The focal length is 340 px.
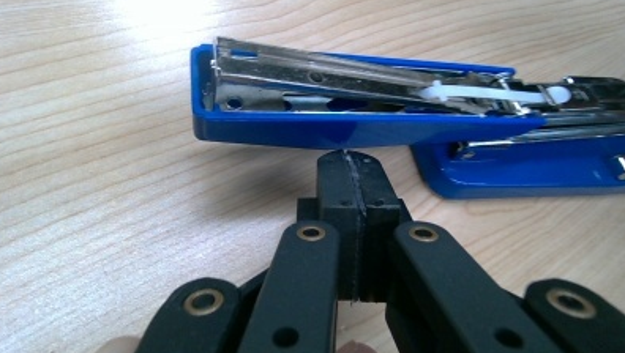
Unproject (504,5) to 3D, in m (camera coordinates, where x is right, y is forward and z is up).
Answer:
(0.122, 0.216, 0.109)

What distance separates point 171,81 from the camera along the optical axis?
0.417ft

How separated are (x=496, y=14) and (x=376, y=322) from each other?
0.658 ft

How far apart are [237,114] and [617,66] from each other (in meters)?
0.252

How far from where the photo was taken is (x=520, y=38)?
20.2 cm

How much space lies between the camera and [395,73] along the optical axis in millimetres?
97

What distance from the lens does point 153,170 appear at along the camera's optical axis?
109mm

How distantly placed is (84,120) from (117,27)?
0.151 feet

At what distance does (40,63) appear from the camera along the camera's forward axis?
0.385 feet

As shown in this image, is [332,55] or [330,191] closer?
[330,191]

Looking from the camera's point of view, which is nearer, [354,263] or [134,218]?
[354,263]

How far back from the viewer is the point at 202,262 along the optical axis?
0.325ft

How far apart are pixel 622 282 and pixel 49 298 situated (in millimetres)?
192

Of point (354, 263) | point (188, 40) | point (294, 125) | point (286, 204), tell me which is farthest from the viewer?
point (188, 40)

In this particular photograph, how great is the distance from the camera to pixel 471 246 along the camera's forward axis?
12.3 cm

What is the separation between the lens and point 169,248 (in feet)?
0.323

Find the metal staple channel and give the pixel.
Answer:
[332,73]

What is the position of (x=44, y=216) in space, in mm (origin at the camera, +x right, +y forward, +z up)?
(-75, 95, -11)
